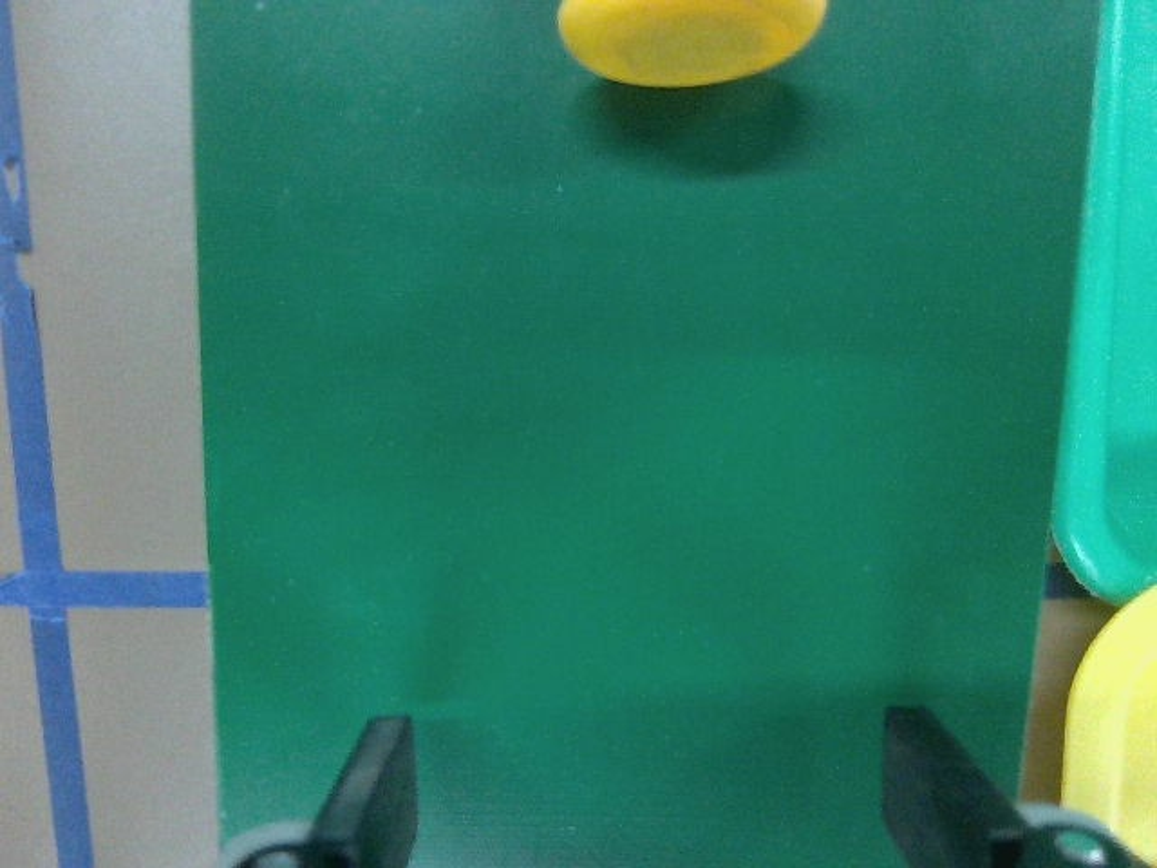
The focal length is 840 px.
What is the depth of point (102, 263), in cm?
21.1
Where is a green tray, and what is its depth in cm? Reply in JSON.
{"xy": [1107, 474], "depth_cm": 21.5}
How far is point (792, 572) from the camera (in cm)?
14.9
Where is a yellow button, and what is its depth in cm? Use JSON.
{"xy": [653, 44], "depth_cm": 12.2}
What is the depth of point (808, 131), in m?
0.14
